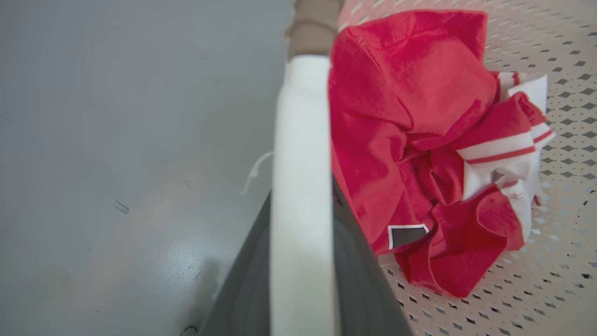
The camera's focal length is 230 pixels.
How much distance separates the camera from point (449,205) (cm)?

Point (449,205) sits about 16.4 centimetres away.

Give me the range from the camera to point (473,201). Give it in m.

Point (473,201) sits about 0.162 metres away.

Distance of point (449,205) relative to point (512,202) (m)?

That's roughly 0.042 metres.

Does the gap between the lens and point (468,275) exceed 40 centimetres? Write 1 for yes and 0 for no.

0

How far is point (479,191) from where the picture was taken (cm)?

That's 15.9 centimetres.

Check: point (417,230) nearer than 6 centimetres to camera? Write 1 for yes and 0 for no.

0

